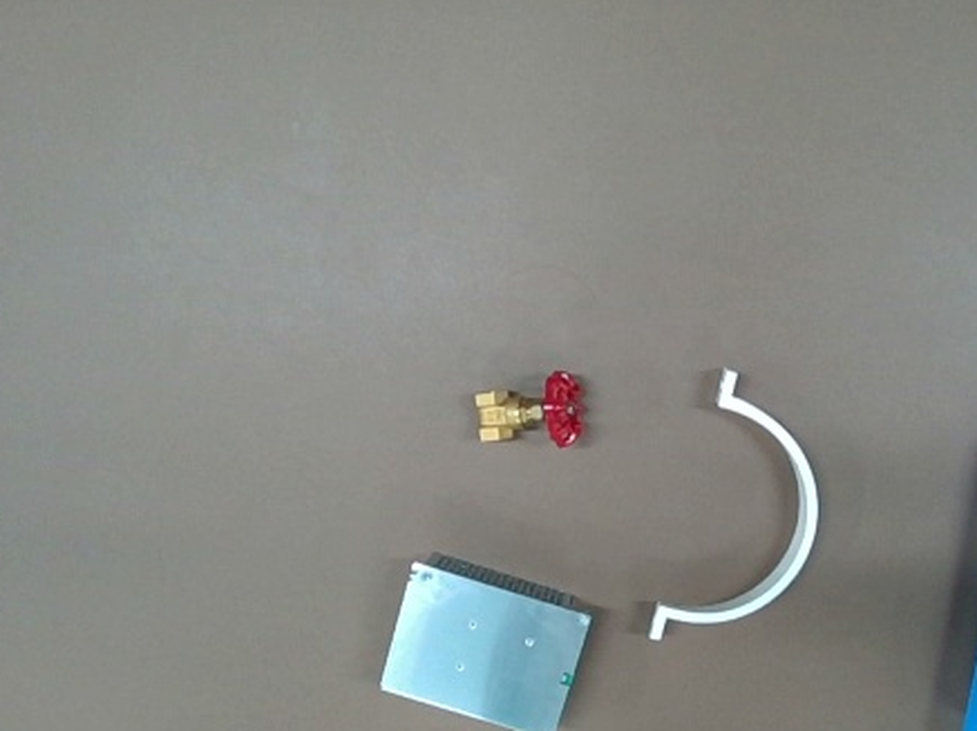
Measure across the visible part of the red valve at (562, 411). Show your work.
Real span ≈ 5.0 cm
Edge pixels: (562, 372), (562, 445)
Span in pixels = 445 − 372 = 73 px
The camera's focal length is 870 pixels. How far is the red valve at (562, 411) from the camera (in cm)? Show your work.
Depth = focal length × real span / span in pixels = 870 × 5.0 / 73 = 59.6 cm
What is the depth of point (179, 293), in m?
0.624
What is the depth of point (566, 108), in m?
0.594
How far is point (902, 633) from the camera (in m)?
0.636
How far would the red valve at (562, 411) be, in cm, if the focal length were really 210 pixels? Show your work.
Depth = focal length × real span / span in pixels = 210 × 5.0 / 73 = 14.4 cm
